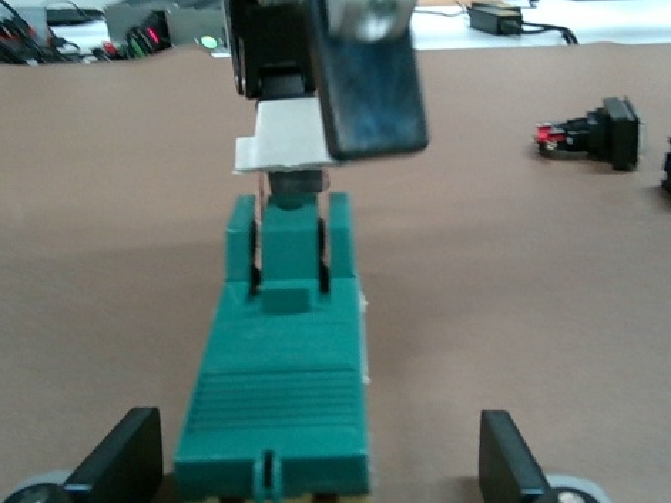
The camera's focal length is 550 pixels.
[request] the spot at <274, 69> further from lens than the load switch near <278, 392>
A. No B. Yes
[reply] B.
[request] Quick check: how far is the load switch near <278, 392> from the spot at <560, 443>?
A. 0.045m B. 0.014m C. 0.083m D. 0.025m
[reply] C.
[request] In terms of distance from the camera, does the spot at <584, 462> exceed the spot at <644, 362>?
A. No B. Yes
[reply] A.
